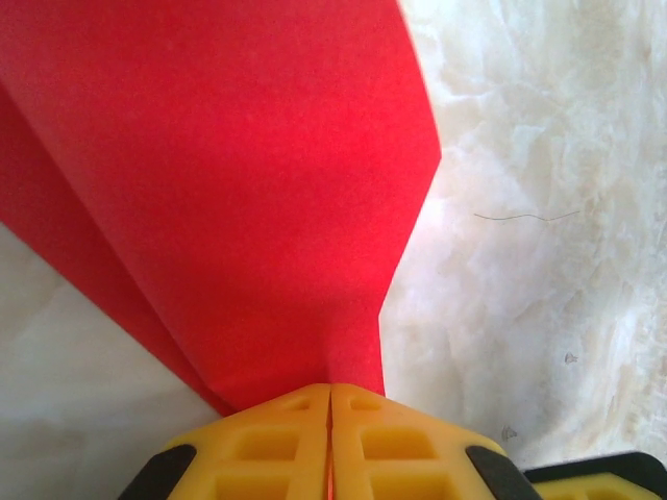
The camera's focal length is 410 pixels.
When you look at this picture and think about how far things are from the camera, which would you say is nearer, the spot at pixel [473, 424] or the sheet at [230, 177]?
sheet at [230, 177]

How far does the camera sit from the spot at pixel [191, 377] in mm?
75

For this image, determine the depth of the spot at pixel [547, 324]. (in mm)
164

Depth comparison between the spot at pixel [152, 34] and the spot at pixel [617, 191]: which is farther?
spot at pixel [617, 191]

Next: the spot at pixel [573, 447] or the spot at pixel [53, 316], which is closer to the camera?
spot at pixel [53, 316]

